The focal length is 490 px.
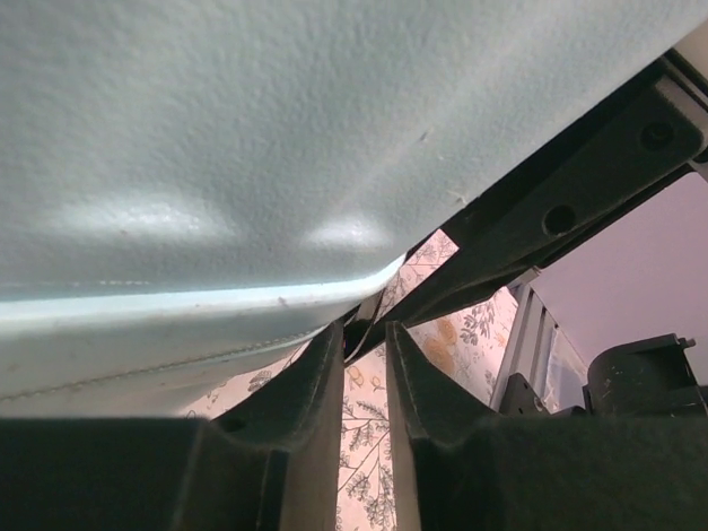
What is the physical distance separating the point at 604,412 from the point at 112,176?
0.35 m

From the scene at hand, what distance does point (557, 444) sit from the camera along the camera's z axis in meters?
0.03

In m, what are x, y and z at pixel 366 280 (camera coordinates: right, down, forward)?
(0.002, 0.003, 0.095)

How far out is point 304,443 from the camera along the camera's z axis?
65 millimetres

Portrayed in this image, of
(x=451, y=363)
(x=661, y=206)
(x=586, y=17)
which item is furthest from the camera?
(x=661, y=206)

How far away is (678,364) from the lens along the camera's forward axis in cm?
30.7

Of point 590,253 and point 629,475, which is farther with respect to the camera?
point 590,253

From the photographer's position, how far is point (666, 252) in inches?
22.37

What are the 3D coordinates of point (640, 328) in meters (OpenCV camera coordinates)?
(0.374, 0.082, 0.612)

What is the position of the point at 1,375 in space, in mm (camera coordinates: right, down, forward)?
(-41, 13, 58)

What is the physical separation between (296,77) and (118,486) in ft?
0.12

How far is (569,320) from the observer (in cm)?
65.0

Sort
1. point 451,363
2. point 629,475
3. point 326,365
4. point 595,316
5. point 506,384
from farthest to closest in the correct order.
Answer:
point 595,316 → point 506,384 → point 451,363 → point 326,365 → point 629,475

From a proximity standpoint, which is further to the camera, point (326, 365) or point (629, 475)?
point (326, 365)

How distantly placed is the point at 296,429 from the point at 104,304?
0.103 feet

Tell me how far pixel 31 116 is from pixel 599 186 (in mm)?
137

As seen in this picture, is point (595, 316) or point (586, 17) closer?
point (586, 17)

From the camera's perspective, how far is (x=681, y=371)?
0.30 m

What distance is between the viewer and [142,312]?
0.06m

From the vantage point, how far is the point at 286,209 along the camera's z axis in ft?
0.20

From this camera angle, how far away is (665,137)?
0.418 feet

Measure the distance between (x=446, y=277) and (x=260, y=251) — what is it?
9.3cm

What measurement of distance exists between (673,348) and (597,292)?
322 millimetres
